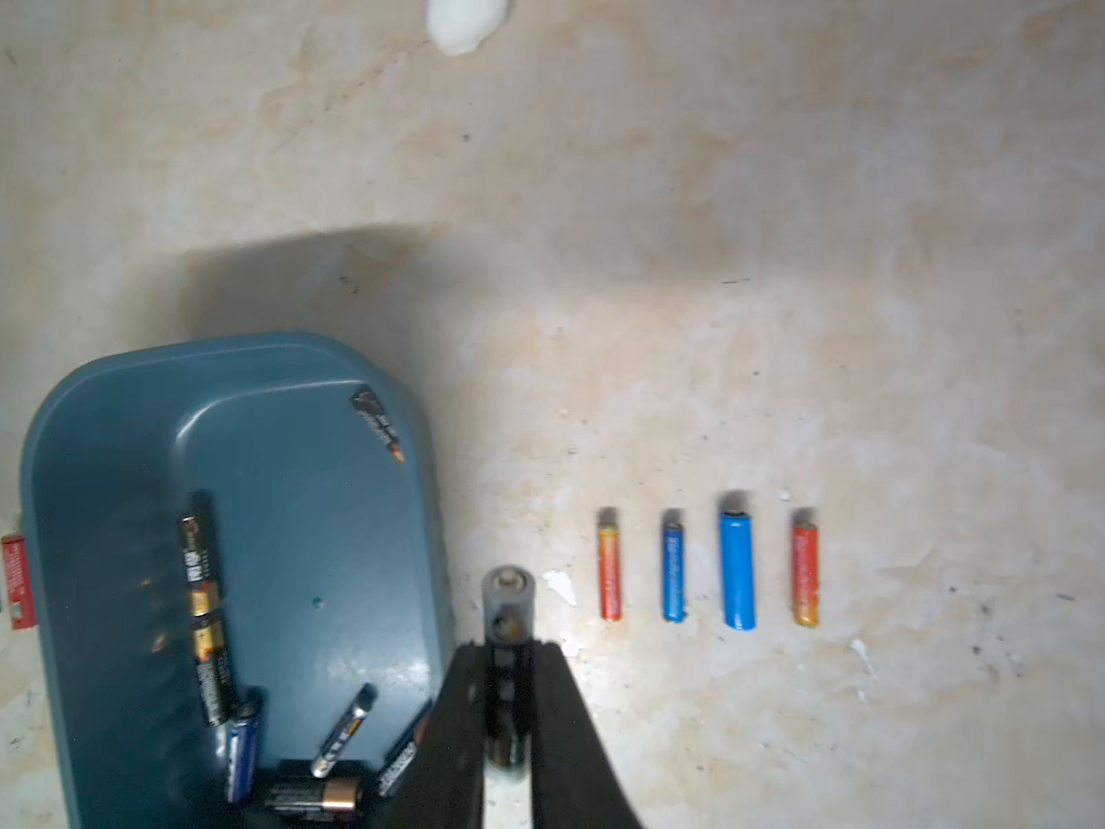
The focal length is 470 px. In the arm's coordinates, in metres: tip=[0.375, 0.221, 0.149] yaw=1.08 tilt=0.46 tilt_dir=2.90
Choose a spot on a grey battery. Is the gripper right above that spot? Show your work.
Grey battery: at (506, 588)
Spot straight below the gripper: (489, 673)
Gap right in the image ~ 0.004 m
Gap up in the image ~ 0.019 m
Image right, in the arm's axes = (cos(yaw), sin(yaw)) = (cos(1.08), sin(1.08)) = (0.471, 0.882)
Image up, in the arm's axes = (-sin(yaw), cos(yaw)) = (-0.882, 0.471)
Move = gap right * image right + gap up * image up = 0.004 * (0.471, 0.882) + 0.019 * (-0.882, 0.471) = (-0.015, 0.012) m
Goal = tip + move = (0.375, 0.221) + (-0.015, 0.012) = (0.360, 0.233) m
Length of the move = sqrt((-0.015)**2 + 0.012**2) = 0.019 m
Lined up (within 0.02 m)? 0.019 < 0.02, so yes
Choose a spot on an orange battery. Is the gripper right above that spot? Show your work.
Orange battery: at (610, 567)
Spot straight below the gripper: (489, 673)
Gap right in the image ~ 0.042 m
Gap up in the image ~ -0.022 m (measured parallel to the ground, though from here the point appears above the landing spot)
Image right, in the arm's axes = (cos(yaw), sin(yaw)) = (cos(1.08), sin(1.08)) = (0.471, 0.882)
Image up, in the arm's axes = (-sin(yaw), cos(yaw)) = (-0.882, 0.471)
Move = gap right * image right + gap up * image up = 0.042 * (0.471, 0.882) + (-0.022) * (-0.882, 0.471) = (0.039, 0.027) m
Goal = tip + move = (0.375, 0.221) + (0.039, 0.027) = (0.414, 0.248) m
Length of the move = sqrt(0.039**2 + 0.027**2) = 0.047 m
Lined up (within 0.02 m)? 0.047 >= 0.02, so no
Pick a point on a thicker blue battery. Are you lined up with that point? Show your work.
Thicker blue battery: at (737, 567)
Spot straight below the gripper: (489, 673)
Gap right in the image ~ 0.098 m
Gap up in the image ~ -0.019 m (measured parallel to the ground, though from here the point appears above the landing spot)
Image right, in the arm's axes = (cos(yaw), sin(yaw)) = (cos(1.08), sin(1.08)) = (0.471, 0.882)
Image up, in the arm's axes = (-sin(yaw), cos(yaw)) = (-0.882, 0.471)
Move = gap right * image right + gap up * image up = 0.098 * (0.471, 0.882) + (-0.019) * (-0.882, 0.471) = (0.063, 0.077) m
Goal = tip + move = (0.375, 0.221) + (0.063, 0.077) = (0.438, 0.298) m
Length of the move = sqrt(0.063**2 + 0.077**2) = 0.099 m
Lined up (within 0.02 m)? 0.099 >= 0.02, so no
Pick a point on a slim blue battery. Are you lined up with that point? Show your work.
Slim blue battery: at (673, 570)
Spot straight below the gripper: (489, 673)
Gap right in the image ~ 0.071 m
Gap up in the image ~ -0.022 m (measured parallel to the ground, though from here the point appears above the landing spot)
Image right, in the arm's axes = (cos(yaw), sin(yaw)) = (cos(1.08), sin(1.08)) = (0.471, 0.882)
Image up, in the arm's axes = (-sin(yaw), cos(yaw)) = (-0.882, 0.471)
Move = gap right * image right + gap up * image up = 0.071 * (0.471, 0.882) + (-0.022) * (-0.882, 0.471) = (0.053, 0.052) m
Goal = tip + move = (0.375, 0.221) + (0.053, 0.052) = (0.428, 0.273) m
Length of the move = sqrt(0.053**2 + 0.052**2) = 0.074 m
Lined up (within 0.02 m)? 0.074 >= 0.02, so no
